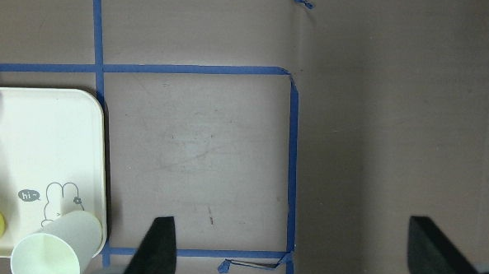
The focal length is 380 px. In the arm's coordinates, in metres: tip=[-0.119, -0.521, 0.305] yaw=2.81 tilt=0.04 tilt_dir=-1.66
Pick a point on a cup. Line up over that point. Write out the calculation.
Cup: at (55, 254)
Where the gripper would land: (280, 115)
Error right in the picture ≈ -0.283 m
Error up in the picture ≈ -0.166 m
Picture right, in the arm's axes = (cos(yaw), sin(yaw)) = (cos(2.81), sin(2.81)) = (-0.946, 0.326)
Picture up, in the arm's axes = (-sin(yaw), cos(yaw)) = (-0.326, -0.946)
Move = error right × picture right + error up × picture up = -0.283 × (-0.946, 0.326) + (-0.166) × (-0.326, -0.946) = (0.322, 0.065) m
Target = tip + move = (-0.119, -0.521) + (0.322, 0.065) = (0.203, -0.456) m
Length of the move = √(0.322² + 0.065²) = 0.328 m
Lined up to begin with (within 0.02 m)? 0.328 ≥ 0.02, so no
